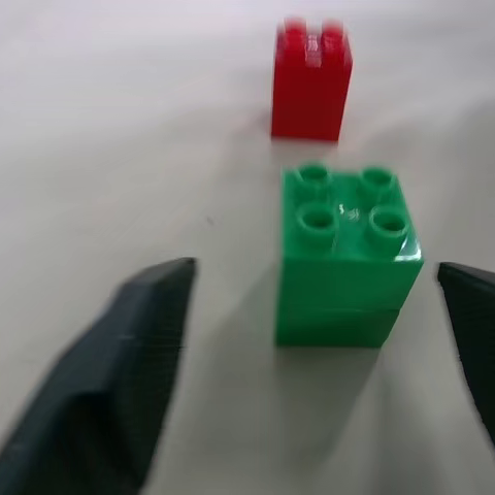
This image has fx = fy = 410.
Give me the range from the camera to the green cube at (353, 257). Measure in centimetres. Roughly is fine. approx. 9 centimetres
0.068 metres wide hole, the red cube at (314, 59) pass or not yes
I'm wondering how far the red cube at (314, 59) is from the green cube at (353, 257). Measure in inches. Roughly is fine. approx. 4 inches
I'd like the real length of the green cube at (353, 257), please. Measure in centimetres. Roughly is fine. approx. 5 centimetres
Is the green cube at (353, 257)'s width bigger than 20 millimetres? yes
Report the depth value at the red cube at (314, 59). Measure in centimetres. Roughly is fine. approx. 17 centimetres
